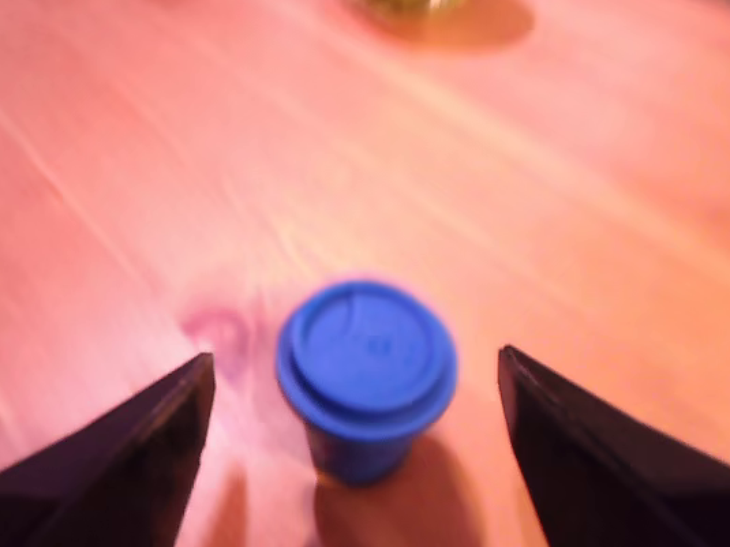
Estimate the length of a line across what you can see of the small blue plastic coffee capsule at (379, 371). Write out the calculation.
Physical span ≈ 3.4 cm
Opposite edges: (294, 411), (451, 338)
Span in pixels = √((451 − 294)² + (411 − 338)²) = 173 px
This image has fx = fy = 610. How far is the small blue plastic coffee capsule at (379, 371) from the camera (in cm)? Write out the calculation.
Distance from the camera = focal length × physical span / span in pixels = 610 × 3.4 / 173 = 12.0 cm
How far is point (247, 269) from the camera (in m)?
0.186
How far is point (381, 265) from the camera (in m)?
0.188
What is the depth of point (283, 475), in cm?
14.3
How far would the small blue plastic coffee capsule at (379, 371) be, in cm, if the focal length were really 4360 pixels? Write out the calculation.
Distance from the camera = focal length × physical span / span in pixels = 4360 × 3.4 / 173 = 85.7 cm
